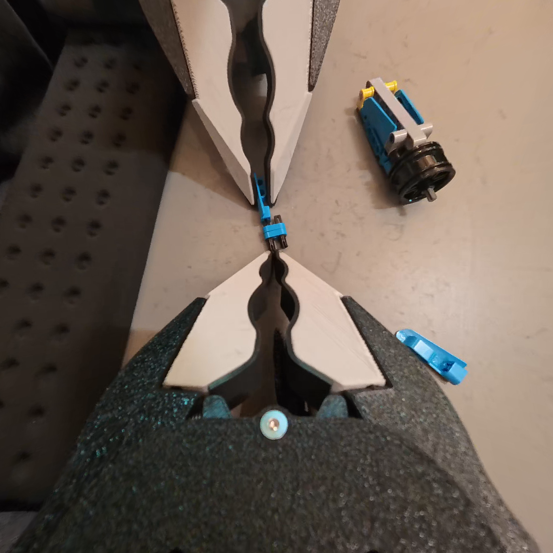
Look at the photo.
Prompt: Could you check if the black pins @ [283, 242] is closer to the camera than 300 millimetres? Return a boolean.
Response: true

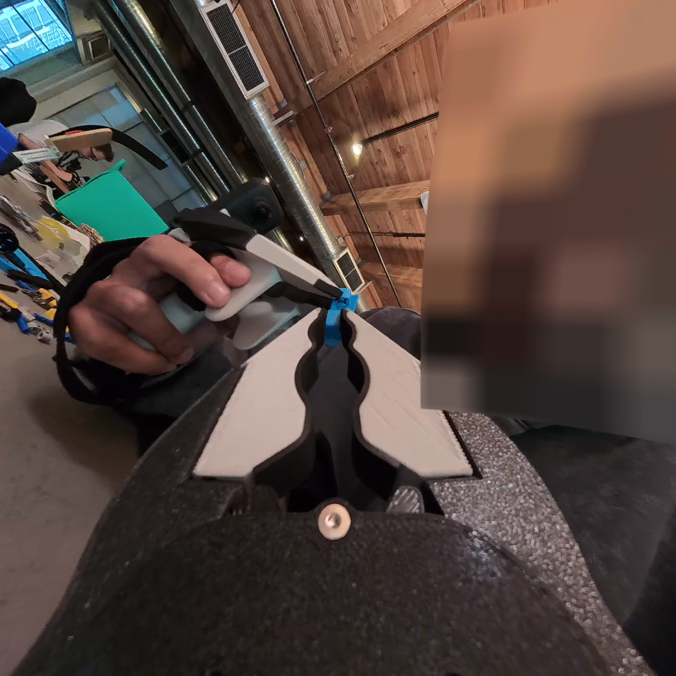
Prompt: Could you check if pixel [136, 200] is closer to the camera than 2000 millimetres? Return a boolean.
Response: true

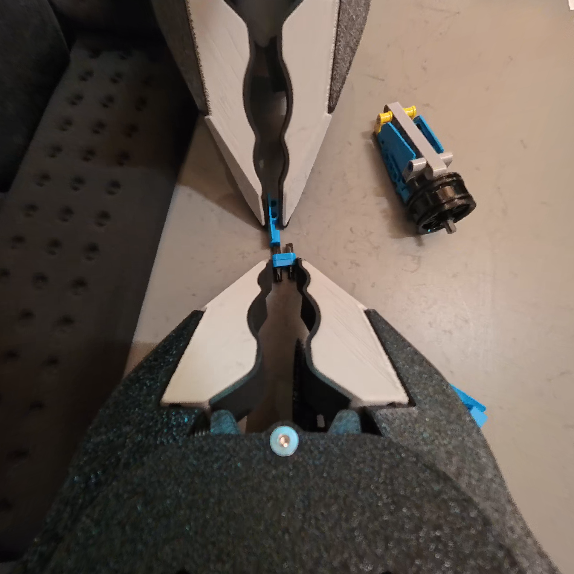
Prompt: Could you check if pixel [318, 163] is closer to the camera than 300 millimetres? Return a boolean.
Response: true

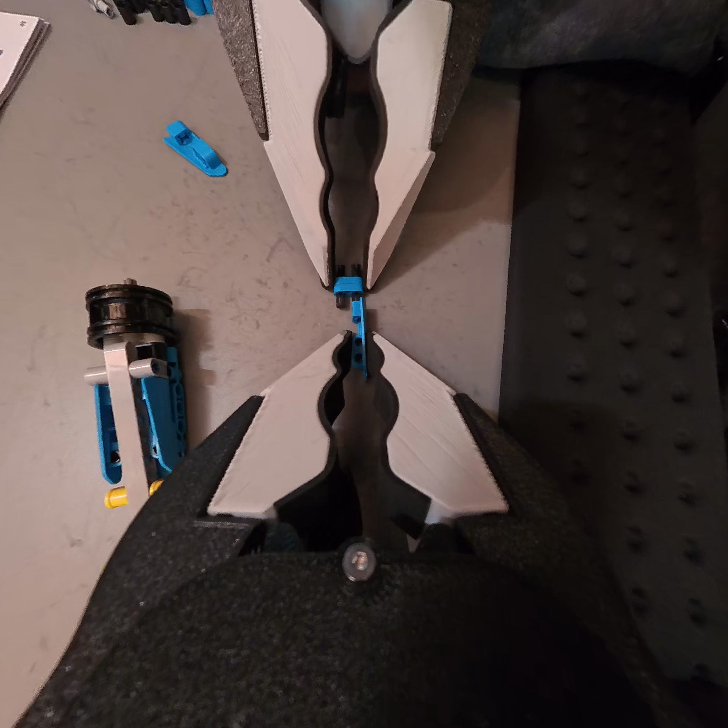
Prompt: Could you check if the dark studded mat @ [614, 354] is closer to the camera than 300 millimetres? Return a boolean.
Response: true

